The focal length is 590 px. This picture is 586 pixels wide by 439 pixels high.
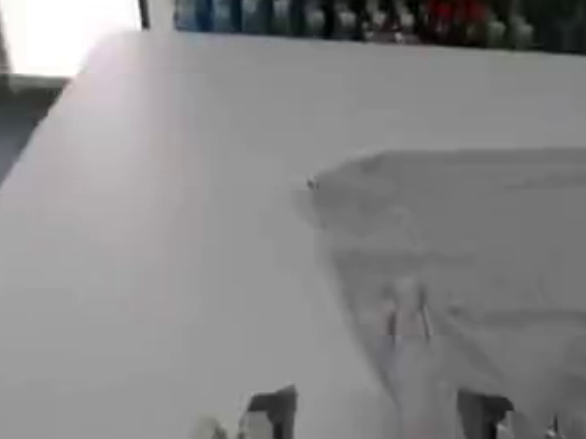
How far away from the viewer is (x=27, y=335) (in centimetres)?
31.8

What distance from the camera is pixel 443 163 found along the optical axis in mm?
472

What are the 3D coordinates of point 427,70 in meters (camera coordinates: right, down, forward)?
(0.143, -0.156, 0.624)

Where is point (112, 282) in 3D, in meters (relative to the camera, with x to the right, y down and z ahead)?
(-0.105, 0.037, 0.353)

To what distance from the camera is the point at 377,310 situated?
33.7 centimetres

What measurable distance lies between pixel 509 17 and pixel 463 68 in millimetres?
976

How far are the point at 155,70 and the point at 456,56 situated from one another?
32.4 cm

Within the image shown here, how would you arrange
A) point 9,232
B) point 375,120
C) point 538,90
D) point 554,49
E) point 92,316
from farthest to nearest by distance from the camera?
point 554,49
point 538,90
point 375,120
point 9,232
point 92,316

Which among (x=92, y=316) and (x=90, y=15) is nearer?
(x=92, y=316)

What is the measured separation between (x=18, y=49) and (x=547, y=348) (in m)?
2.146

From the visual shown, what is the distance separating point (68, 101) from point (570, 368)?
1.479 feet

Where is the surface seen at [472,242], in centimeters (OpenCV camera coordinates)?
(12.2, 1.6, 39.2)

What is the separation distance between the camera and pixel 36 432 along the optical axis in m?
0.272

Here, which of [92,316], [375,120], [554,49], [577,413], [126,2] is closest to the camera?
[577,413]

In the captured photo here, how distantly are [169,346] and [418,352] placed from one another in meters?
0.132

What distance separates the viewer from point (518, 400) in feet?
0.933

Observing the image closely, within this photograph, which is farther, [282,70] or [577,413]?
[282,70]

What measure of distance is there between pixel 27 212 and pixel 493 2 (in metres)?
1.400

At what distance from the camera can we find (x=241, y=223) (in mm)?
403

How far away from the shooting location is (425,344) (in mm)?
314

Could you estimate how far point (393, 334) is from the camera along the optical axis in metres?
0.323

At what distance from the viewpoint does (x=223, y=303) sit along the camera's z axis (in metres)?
0.341
